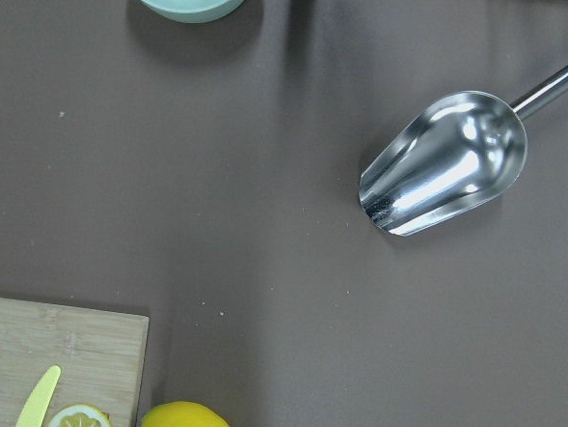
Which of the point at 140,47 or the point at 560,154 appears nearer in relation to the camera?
the point at 560,154

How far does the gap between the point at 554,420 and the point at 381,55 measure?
0.370 m

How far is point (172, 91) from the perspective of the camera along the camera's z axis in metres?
0.439

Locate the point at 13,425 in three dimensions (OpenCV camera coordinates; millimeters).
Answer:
(-237, 186, 394)

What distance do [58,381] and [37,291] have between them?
0.086 meters

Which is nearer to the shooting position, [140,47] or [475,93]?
[475,93]

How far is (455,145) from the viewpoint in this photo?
39.2 centimetres

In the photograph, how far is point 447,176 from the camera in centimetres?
39.1

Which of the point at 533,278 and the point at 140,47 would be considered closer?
the point at 533,278

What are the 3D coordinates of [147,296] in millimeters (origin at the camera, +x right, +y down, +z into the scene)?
(-128, 77, 420)

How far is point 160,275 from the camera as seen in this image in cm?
42.1

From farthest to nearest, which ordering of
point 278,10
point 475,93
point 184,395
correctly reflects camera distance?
1. point 278,10
2. point 184,395
3. point 475,93

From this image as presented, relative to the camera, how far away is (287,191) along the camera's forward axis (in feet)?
1.389

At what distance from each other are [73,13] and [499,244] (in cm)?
47.3

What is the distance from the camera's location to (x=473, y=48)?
427 mm

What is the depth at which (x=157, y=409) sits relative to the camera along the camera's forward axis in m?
0.375

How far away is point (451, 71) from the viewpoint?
16.79 inches

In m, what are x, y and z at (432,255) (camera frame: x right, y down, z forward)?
(0.138, 0.039, 0.411)

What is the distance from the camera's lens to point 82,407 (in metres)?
0.391

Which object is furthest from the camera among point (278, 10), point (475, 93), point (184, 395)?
point (278, 10)

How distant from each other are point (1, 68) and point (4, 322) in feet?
0.818

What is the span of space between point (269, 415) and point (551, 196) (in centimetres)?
32.9

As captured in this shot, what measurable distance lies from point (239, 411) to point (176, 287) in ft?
0.412
